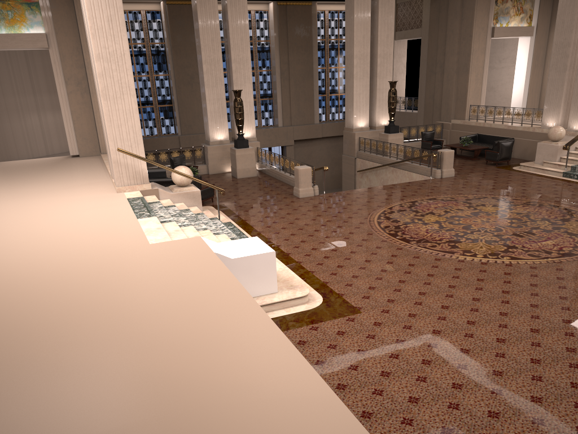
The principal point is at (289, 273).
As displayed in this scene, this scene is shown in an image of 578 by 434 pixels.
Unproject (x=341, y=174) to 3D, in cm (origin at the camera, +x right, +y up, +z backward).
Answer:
(294, 561, -2796)

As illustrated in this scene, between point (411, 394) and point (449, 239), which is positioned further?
point (449, 239)

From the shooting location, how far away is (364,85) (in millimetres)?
19175

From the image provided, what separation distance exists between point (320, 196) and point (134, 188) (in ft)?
17.1

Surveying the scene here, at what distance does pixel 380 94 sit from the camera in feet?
64.2

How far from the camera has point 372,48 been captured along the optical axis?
19.2 metres

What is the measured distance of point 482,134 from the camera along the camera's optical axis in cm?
1928

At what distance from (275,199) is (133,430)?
1085 centimetres

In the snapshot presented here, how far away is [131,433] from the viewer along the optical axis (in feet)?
11.4

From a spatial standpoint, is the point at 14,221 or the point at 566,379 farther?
the point at 14,221

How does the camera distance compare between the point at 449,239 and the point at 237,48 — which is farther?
the point at 237,48

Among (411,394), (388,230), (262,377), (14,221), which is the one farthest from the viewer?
(388,230)

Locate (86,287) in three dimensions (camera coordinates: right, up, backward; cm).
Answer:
(-242, -16, -595)

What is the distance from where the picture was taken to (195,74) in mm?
22966

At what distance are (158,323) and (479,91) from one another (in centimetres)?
1965

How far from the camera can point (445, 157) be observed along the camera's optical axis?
1530 cm

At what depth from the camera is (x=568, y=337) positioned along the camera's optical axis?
6.29m

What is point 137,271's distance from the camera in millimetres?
6371

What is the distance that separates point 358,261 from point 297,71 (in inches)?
730

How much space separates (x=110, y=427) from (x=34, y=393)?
88cm

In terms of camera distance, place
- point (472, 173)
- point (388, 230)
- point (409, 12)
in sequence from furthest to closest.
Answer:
point (409, 12) → point (472, 173) → point (388, 230)

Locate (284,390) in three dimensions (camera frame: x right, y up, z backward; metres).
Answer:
(-0.03, -0.90, -3.86)

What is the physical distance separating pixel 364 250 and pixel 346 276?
1.33 m
